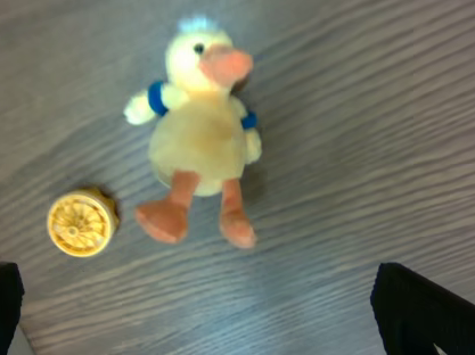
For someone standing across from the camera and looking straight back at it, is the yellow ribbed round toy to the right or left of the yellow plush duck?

right

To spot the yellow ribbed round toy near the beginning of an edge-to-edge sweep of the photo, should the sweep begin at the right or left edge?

left

